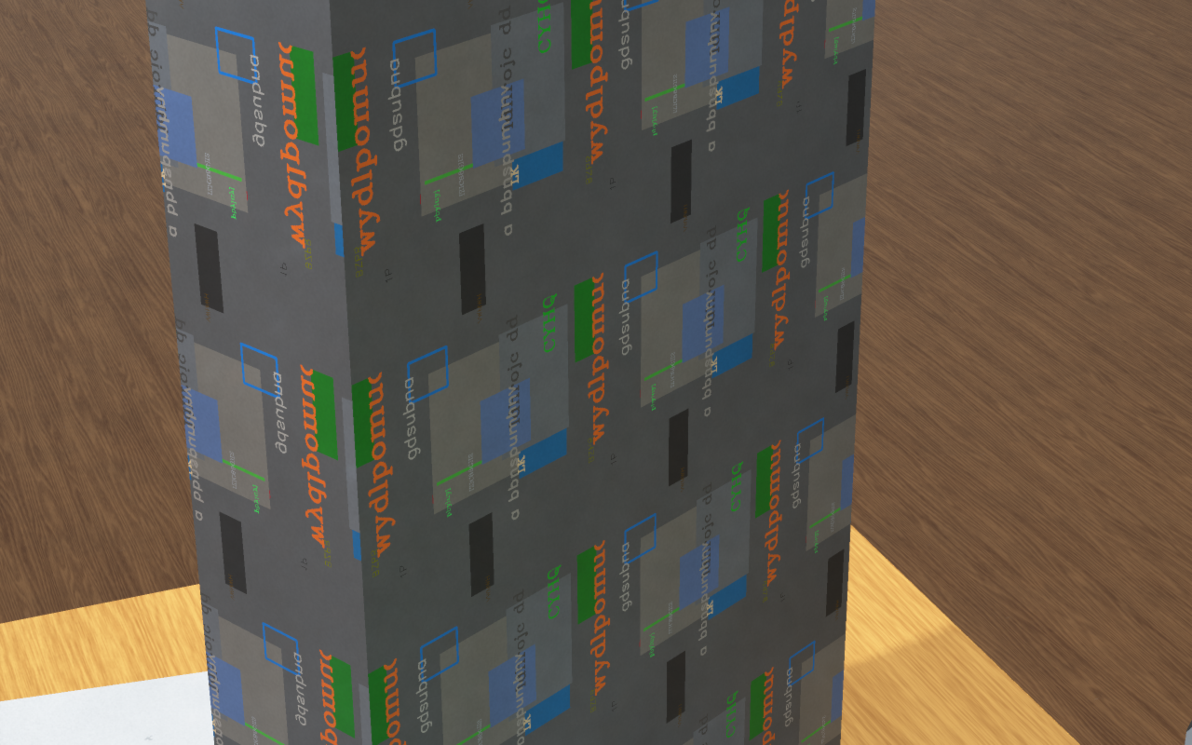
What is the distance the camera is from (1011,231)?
141.16 inches

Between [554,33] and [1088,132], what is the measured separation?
11.895 ft

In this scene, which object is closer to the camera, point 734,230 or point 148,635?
point 734,230

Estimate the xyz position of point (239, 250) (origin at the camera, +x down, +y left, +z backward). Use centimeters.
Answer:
(-2.6, 7.6, -48.9)

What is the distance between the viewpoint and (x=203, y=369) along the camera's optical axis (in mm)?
512

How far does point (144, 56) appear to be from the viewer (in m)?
4.431

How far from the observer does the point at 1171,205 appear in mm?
3682

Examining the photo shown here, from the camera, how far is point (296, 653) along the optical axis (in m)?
0.525

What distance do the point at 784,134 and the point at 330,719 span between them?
18.2 cm

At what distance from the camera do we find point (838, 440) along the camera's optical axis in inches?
24.93

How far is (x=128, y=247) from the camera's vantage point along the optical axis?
3.549m

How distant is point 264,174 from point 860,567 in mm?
396

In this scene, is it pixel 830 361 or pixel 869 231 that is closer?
pixel 830 361

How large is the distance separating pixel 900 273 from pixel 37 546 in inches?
54.20

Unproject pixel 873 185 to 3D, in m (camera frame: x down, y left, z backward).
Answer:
(-0.306, -0.455, -3.770)

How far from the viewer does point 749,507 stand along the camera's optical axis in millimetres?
608

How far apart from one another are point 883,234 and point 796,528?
9.797ft

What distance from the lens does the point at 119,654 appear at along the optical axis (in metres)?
0.769

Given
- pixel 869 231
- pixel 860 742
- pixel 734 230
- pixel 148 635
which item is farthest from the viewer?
pixel 869 231

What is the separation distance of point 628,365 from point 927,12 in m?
4.232

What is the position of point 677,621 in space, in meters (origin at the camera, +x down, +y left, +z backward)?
(0.065, -0.021, -0.597)

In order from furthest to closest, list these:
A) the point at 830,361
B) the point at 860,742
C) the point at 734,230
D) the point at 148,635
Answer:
the point at 148,635, the point at 860,742, the point at 830,361, the point at 734,230
